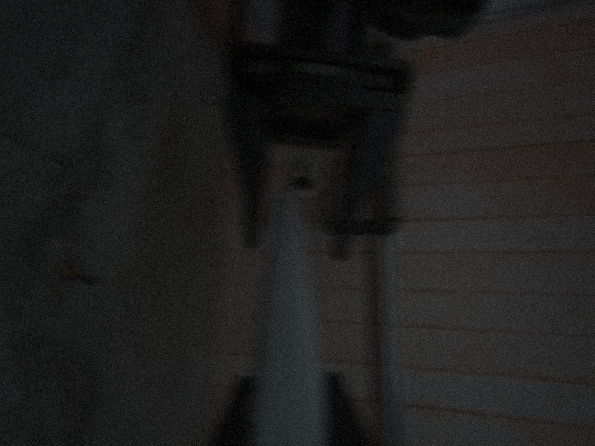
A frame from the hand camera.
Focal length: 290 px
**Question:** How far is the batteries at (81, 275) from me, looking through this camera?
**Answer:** 31.5cm

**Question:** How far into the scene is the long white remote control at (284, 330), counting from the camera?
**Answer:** 8.9cm

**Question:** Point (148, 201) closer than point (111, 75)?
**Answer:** no

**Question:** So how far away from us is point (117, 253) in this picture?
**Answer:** 37.8cm

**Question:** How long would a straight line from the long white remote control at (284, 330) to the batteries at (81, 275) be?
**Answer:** 33.1cm

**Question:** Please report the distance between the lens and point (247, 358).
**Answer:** 65.1cm

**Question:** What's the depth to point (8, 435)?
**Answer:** 25.1cm

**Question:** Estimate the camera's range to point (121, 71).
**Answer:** 39.6cm

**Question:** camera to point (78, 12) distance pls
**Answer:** 33.6cm

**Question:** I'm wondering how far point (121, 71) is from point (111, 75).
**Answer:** 2.1cm

